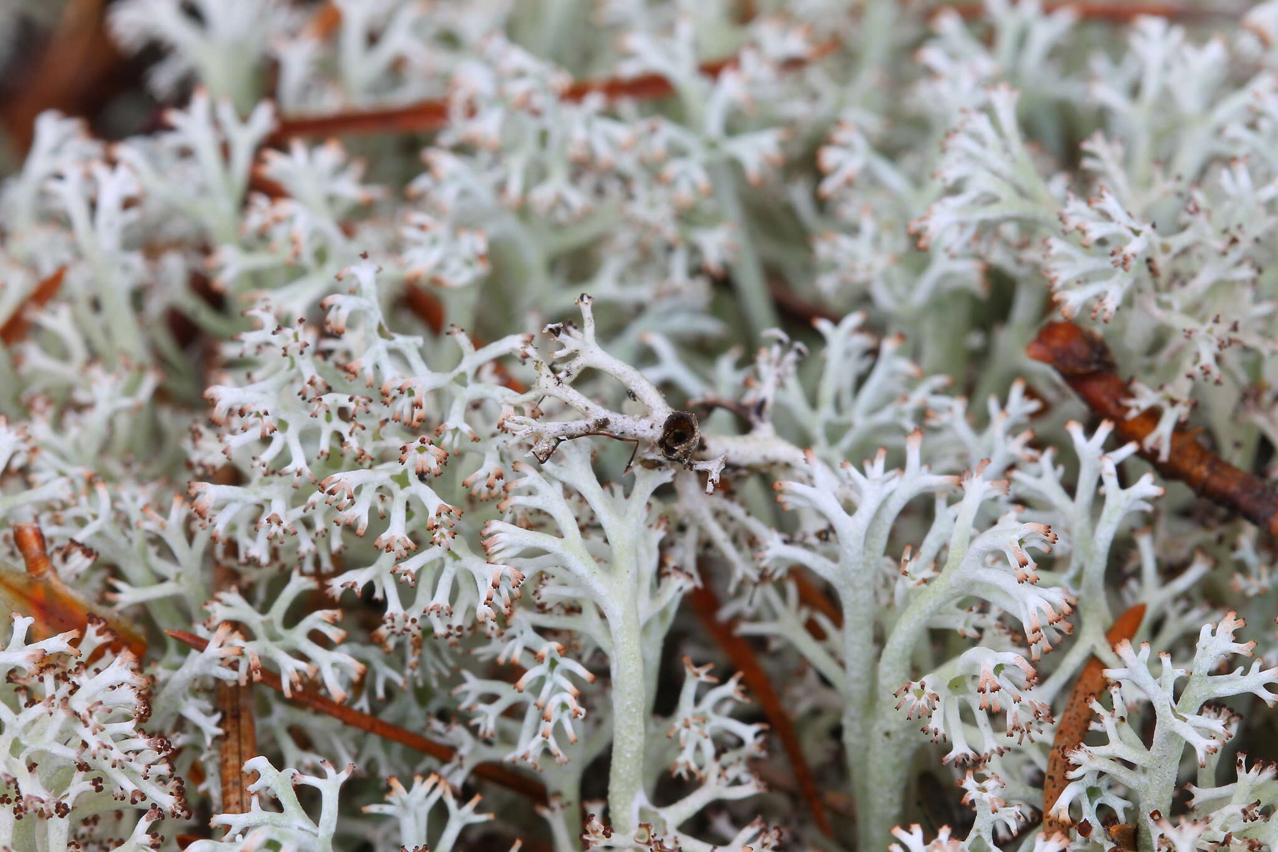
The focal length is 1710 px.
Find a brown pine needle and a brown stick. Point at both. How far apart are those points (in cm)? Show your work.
Brown pine needle: at (382, 727), depth ~ 6.5 cm
Brown stick: at (441, 107), depth ~ 8.3 cm
Gap across the image ~ 2.7 cm
Depth gap = 8.3 - 6.5 = 1.8 cm
Straight-line distance = sqrt(gap across the image**2 + depth gap**2) = sqrt(2.7**2 + 1.8**2) = 3.2 cm
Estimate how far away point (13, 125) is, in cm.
10.6
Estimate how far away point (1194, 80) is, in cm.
7.5
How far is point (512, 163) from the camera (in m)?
0.076
